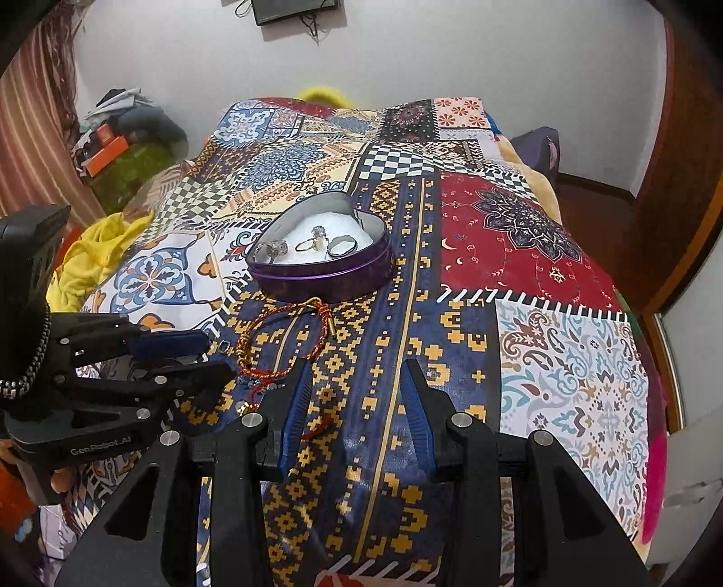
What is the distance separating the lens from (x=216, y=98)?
44.32 inches

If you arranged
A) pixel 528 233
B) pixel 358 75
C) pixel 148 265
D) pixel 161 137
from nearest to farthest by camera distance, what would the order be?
pixel 528 233, pixel 148 265, pixel 358 75, pixel 161 137

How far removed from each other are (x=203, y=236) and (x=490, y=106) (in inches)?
57.25

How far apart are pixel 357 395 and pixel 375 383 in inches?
0.44

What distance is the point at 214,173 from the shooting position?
1.572 feet

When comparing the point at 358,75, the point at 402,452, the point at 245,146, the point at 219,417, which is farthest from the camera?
the point at 358,75

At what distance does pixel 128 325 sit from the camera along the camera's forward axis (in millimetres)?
144

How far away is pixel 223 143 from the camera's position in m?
0.52

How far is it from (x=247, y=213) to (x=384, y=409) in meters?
0.25

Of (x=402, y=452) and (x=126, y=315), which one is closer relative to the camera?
(x=402, y=452)

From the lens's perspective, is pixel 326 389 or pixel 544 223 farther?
pixel 544 223

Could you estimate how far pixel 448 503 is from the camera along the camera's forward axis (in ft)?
0.30

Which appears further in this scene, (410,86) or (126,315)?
(410,86)

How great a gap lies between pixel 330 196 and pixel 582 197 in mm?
1780

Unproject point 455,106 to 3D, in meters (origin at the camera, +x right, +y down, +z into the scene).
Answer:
(0.261, -0.486, 0.546)

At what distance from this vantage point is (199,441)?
0.06 m

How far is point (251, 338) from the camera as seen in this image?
0.18m

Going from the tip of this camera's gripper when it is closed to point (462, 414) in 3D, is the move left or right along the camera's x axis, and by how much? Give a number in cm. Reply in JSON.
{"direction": "right", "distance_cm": 3.3}

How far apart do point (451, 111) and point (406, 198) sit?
1.662 feet

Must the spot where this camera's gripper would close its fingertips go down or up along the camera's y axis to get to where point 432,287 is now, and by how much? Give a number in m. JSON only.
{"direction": "up", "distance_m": 0.044}

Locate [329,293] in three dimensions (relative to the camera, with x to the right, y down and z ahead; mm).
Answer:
(-15, -4, 179)

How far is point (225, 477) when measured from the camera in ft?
0.17

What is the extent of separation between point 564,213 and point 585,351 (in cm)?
145.5

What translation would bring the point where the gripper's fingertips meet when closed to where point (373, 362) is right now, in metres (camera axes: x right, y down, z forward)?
(0.010, -0.003, 0.016)

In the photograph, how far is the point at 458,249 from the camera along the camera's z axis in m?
0.19

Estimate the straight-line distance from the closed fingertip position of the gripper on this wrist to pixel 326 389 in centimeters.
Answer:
2.3

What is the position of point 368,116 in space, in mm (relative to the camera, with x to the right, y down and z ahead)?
(45, -504, 650)
